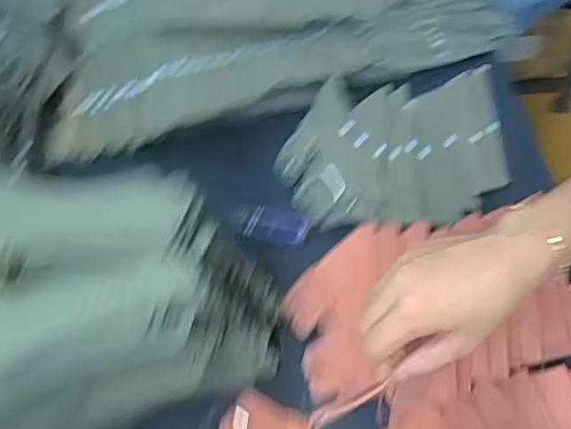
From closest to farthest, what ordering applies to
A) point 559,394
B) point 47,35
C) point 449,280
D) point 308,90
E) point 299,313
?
point 449,280
point 559,394
point 299,313
point 308,90
point 47,35

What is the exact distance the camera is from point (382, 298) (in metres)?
0.407

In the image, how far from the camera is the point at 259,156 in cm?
75.1

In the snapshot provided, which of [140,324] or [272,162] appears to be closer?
[140,324]

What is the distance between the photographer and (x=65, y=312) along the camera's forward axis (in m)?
0.411

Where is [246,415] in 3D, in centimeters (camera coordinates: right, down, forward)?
(-3.2, 18.4, 61.6)

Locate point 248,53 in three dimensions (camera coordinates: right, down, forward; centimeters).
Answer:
(-4.3, -19.3, 74.5)

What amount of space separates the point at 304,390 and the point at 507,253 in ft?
0.959

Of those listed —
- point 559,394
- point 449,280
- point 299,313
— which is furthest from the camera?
point 299,313

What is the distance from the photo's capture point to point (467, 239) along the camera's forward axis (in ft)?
1.336

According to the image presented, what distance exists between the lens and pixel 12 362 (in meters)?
0.405

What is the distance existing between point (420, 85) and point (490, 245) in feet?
1.117

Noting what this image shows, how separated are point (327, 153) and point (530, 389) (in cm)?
30.6

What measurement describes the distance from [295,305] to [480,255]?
0.277 m

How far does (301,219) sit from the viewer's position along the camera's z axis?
0.672 metres

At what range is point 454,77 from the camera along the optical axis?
0.696 m

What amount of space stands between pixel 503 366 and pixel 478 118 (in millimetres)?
268

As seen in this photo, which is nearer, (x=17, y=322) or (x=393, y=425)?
(x=17, y=322)

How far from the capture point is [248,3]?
0.734 meters

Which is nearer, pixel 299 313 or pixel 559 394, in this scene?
pixel 559 394

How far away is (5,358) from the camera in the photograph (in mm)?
405

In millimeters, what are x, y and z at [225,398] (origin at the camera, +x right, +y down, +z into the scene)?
(-52, 171, 626)

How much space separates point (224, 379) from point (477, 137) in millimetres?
358
